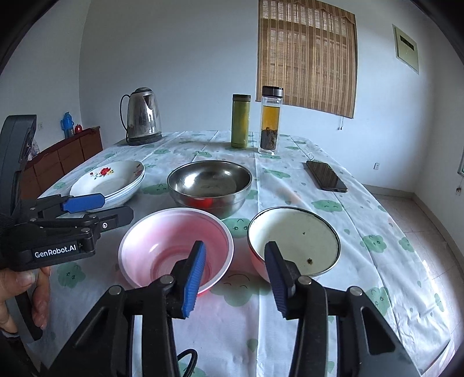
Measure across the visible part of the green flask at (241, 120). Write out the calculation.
True size ≈ 5.9 cm
Edge pixels: (231, 120), (249, 121)
Apparent size = sqrt((249 - 231)^2 + (121 - 120)^2) = 18 px
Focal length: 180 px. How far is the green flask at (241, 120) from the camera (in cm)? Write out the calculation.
Depth = focal length * true size / apparent size = 180 * 5.9 / 18 = 59.0 cm
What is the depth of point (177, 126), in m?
1.85
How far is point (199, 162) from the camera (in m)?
0.31
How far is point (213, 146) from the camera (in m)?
0.60
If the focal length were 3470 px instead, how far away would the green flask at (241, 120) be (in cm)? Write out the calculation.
Depth = focal length * true size / apparent size = 3470 * 5.9 / 18 = 1137.4 cm
